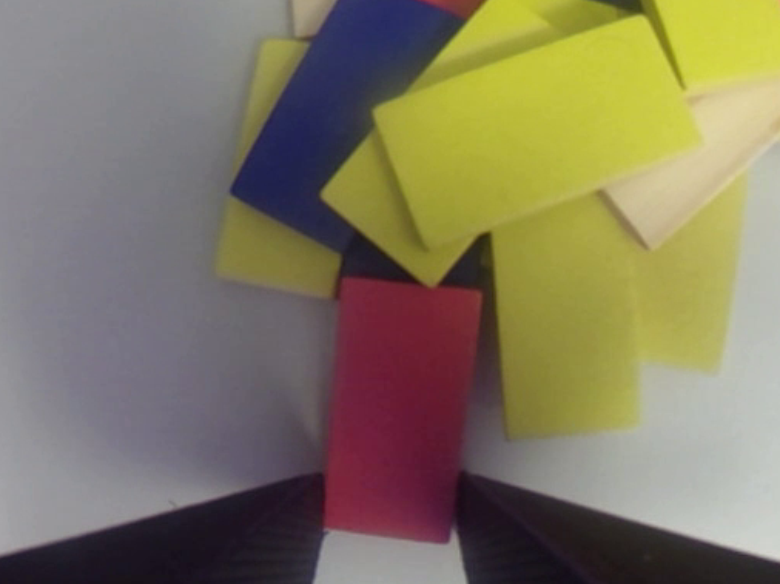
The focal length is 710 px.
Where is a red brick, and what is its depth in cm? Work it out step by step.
Location: (400, 401)
Edges: (328, 402), (466, 416)
Size in pixels = √((466 - 328)² + (416 - 402)²) = 139 px
Physical size ≈ 2.4 cm
Distance = focal length · physical size / size in pixels = 710 · 2.4 / 139 = 12.3 cm
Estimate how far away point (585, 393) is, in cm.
10.3
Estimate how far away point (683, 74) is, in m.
0.090
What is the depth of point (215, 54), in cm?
12.0
